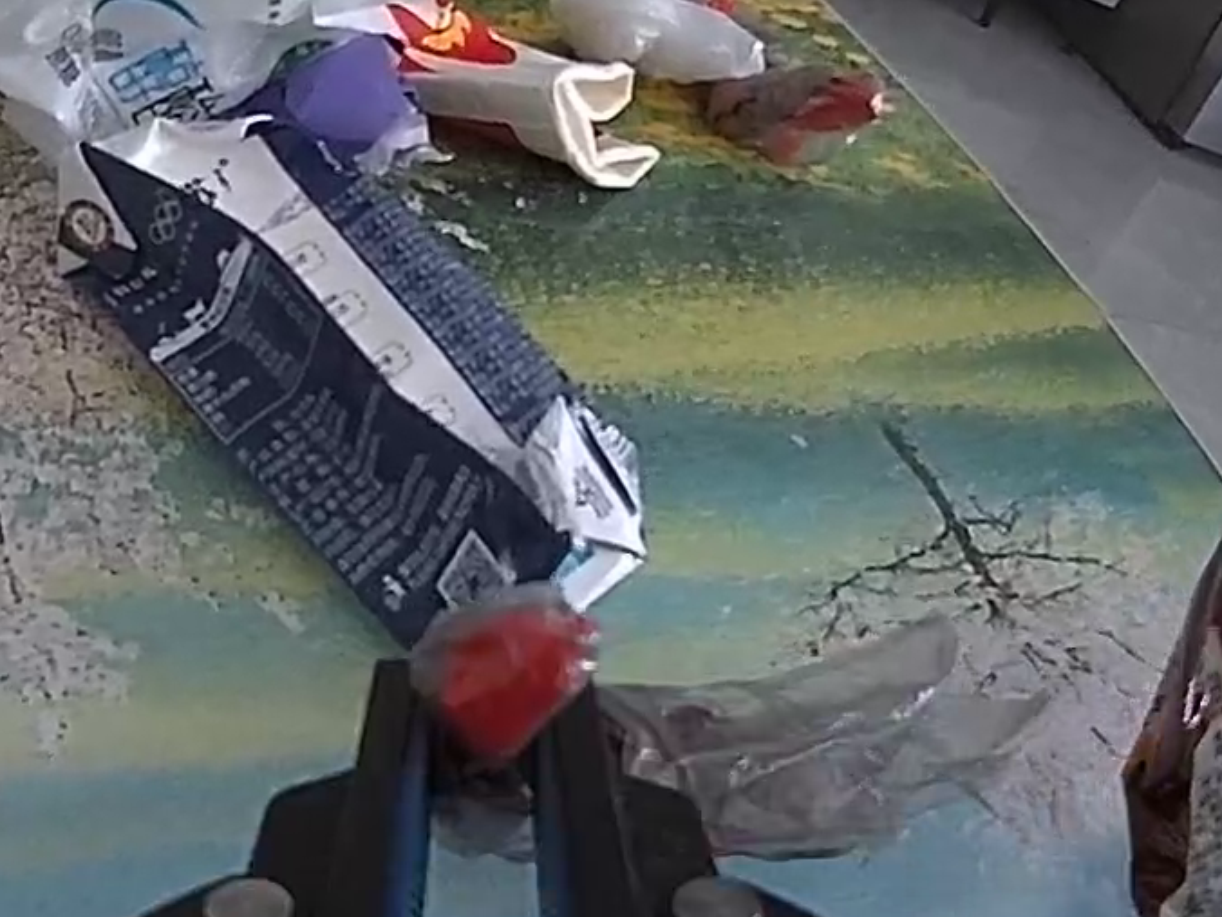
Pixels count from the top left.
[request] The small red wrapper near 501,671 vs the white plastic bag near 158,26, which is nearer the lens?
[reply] I'd say the small red wrapper.
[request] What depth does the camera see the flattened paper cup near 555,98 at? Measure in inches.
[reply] About 10 inches.
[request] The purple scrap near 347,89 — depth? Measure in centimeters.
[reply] About 24 centimeters from the camera.
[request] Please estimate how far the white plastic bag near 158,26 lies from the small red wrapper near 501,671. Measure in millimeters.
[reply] Straight line: 166 millimeters.
